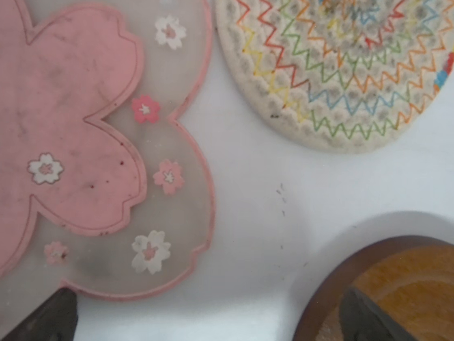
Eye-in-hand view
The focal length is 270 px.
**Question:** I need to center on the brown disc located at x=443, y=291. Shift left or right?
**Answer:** right

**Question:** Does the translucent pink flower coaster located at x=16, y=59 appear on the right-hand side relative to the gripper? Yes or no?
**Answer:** No.

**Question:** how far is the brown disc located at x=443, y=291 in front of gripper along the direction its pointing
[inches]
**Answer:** 0.4

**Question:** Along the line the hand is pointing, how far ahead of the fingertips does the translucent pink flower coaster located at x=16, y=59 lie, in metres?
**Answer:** 0.034

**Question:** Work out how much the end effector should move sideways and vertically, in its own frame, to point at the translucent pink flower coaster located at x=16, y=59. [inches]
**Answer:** left: 2.5 and up: 2.8

